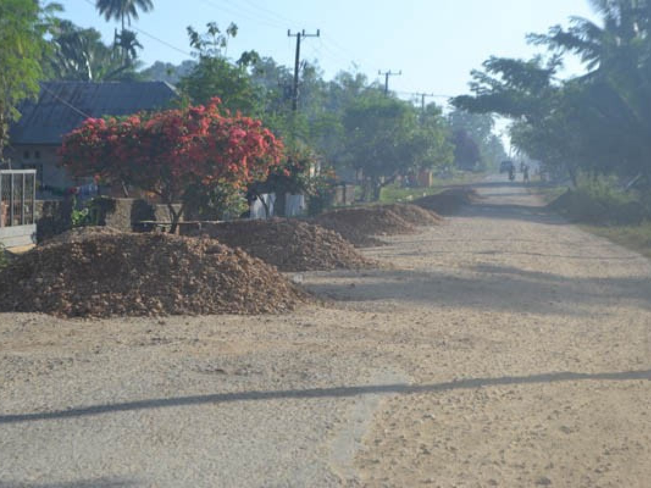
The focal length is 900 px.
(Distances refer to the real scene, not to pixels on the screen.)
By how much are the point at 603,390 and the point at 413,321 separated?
3788mm

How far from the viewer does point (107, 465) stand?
5592 millimetres

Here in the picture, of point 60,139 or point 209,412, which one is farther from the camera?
point 60,139

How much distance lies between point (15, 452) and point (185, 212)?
1870cm

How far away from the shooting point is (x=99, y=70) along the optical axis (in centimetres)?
5837

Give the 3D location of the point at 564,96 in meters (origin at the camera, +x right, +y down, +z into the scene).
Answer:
(14.37, -8.85, 54.55)

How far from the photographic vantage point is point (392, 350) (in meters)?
9.57

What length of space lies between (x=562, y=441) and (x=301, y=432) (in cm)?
188

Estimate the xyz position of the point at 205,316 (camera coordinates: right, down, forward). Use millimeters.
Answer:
(-1486, 901, 11150)

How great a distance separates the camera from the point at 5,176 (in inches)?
792

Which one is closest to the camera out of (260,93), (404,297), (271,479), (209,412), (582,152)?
(271,479)

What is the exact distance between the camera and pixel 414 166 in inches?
2529

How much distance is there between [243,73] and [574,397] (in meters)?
26.7

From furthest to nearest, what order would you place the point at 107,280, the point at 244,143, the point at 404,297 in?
the point at 244,143 → the point at 404,297 → the point at 107,280

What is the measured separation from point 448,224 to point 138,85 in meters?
14.7

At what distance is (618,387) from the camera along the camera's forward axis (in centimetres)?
837

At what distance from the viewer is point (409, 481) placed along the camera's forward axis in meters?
5.58

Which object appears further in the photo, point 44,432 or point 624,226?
point 624,226

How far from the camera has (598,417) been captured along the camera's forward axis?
725 cm

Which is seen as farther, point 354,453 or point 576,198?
point 576,198

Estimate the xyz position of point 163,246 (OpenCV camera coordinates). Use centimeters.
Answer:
(-220, 3, 1220)

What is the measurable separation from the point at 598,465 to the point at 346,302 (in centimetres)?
742

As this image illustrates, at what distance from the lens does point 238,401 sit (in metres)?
7.19
